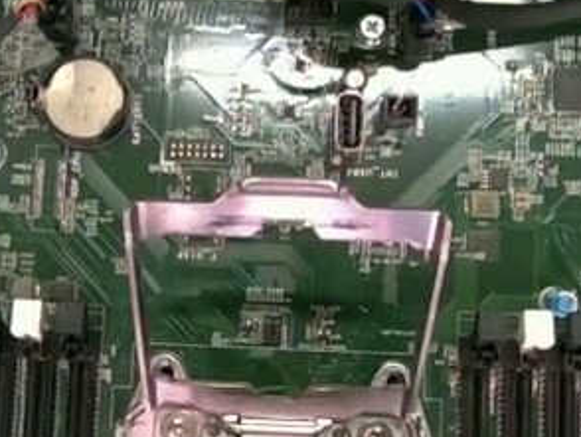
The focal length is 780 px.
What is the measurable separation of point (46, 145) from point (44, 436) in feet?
0.235

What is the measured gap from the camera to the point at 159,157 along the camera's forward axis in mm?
196

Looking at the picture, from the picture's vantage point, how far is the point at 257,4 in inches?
7.92

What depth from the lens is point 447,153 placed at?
198 millimetres

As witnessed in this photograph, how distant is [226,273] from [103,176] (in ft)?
0.129

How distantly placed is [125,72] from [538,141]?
10.6 cm

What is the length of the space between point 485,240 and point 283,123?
0.190 feet

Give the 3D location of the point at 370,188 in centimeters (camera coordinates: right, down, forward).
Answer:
(2.0, -0.7, 19.5)

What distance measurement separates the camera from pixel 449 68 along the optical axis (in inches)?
7.88

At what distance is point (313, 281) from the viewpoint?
193 mm

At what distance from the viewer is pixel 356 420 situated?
18.5 cm

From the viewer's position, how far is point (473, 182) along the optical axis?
0.197 m

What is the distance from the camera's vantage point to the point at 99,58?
0.194 meters

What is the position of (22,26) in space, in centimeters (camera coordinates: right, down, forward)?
(-6.9, -4.9, 19.9)
